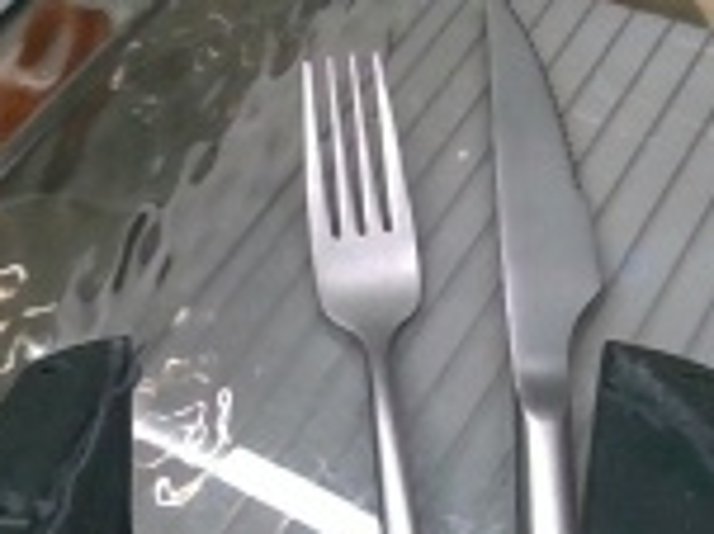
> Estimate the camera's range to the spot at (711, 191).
0.242 meters
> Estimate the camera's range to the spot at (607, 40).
0.273 meters
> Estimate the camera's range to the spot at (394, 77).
0.268 meters
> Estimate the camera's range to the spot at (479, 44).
0.274 meters
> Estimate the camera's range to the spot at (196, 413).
0.216 meters
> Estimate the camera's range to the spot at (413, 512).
0.199 meters
